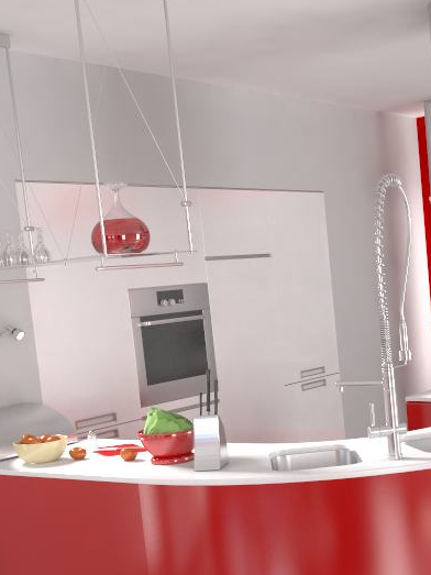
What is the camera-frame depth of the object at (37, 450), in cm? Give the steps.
Edge pixels: (13, 446), (66, 447)
Real span across the line of sight: about 20.5 cm
Span in the image = sqrt((66 - 13)^2 + (447 - 446)^2) = 53 px
Focal length: about 980 px
Distance from the camera = focal length * real span / span in the image = 980 * 20.5 / 53 = 379.1 cm
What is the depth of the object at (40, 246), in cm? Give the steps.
Edge pixels: (39, 228), (42, 263)
Real span across the line of sight: about 13.8 cm
Span in the image = sqrt((42 - 39)^2 + (263 - 228)^2) = 35 px
Distance from the camera = focal length * real span / span in the image = 980 * 13.8 / 35 = 386.4 cm
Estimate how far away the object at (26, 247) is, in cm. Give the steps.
Edge pixels: (23, 230), (25, 265)
Real span across the line of sight: about 13.7 cm
Span in the image = sqrt((25 - 23)^2 + (265 - 230)^2) = 35 px
Distance from the camera = focal length * real span / span in the image = 980 * 13.7 / 35 = 383.6 cm
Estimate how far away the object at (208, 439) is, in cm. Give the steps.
Edge pixels: (210, 416), (211, 470)
Real span across the line of sight: about 18.5 cm
Span in the image = sqrt((211 - 210)^2 + (470 - 416)^2) = 54 px
Distance from the camera = focal length * real span / span in the image = 980 * 18.5 / 54 = 335.7 cm
